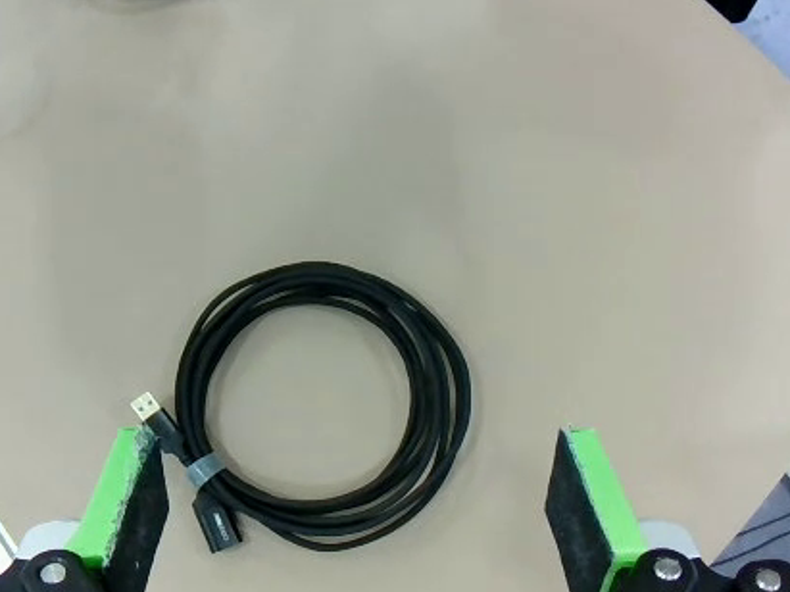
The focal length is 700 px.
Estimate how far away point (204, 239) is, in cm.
40.9
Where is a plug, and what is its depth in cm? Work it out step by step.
Position in the image: (214, 518)
Opposite edges: (203, 488), (228, 547)
Apparent size = √((228 − 203)² + (547 − 488)²) = 64 px
Real size ≈ 3.4 cm
Depth = focal length × real size / apparent size = 700 × 3.4 / 64 = 37.2 cm
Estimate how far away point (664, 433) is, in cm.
36.0
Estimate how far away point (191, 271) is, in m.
0.404
